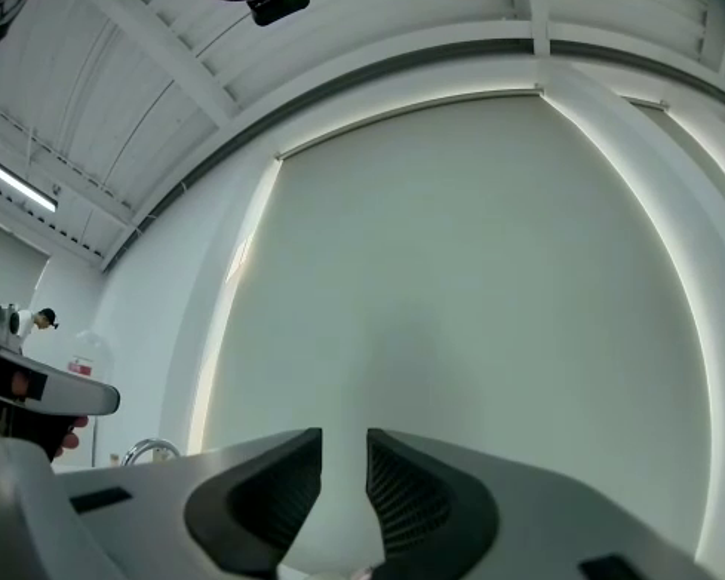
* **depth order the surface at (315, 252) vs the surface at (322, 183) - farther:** surface at (322, 183)
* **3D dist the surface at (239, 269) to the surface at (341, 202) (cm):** 53.3
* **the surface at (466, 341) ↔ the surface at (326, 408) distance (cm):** 37.8
